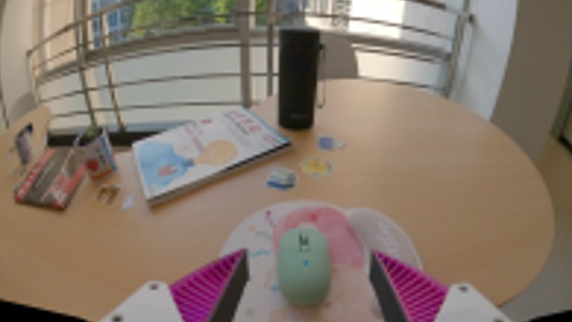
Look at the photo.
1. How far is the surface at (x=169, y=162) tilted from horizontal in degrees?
1 degree.
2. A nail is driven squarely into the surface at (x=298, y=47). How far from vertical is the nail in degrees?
85 degrees.
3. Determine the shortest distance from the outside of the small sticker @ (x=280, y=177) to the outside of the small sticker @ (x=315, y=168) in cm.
2.2 cm.
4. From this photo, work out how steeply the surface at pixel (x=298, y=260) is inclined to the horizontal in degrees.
13 degrees.
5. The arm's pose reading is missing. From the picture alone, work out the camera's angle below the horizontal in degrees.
37 degrees.
